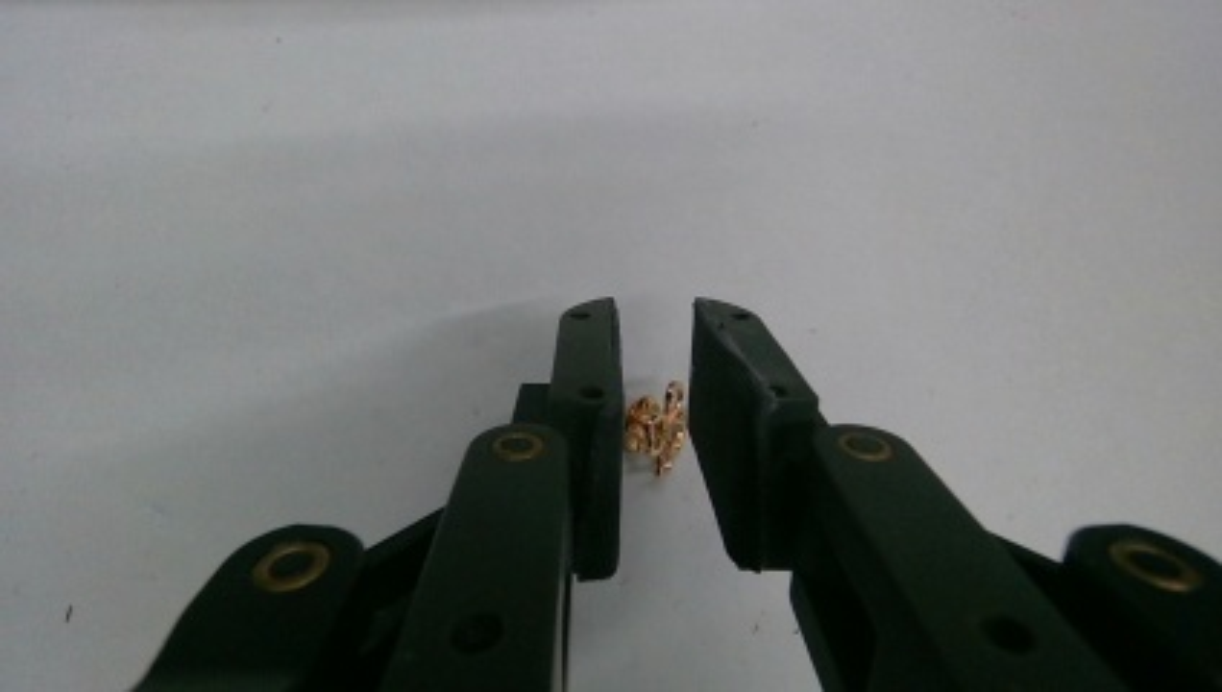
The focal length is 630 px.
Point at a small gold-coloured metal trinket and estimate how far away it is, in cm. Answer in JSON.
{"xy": [655, 425], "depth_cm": 12.3}
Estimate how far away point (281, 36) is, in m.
0.127
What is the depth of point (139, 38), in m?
0.119
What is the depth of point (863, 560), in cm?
6.1
